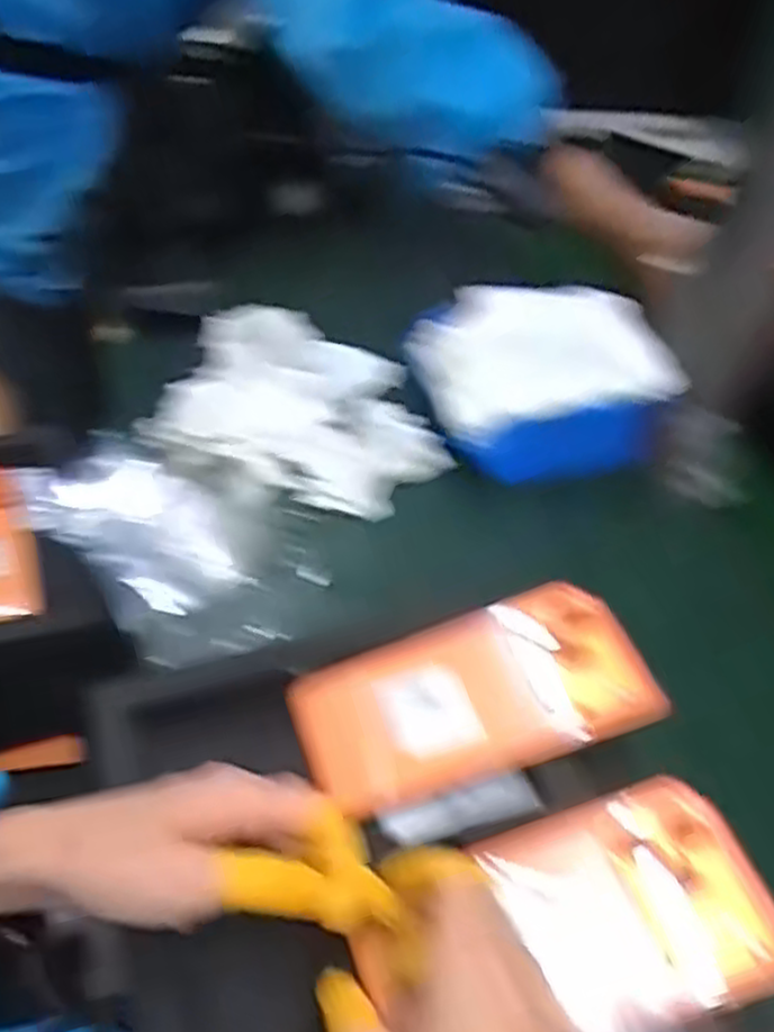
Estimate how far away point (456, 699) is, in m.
0.425
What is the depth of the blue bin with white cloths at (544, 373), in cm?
58.8
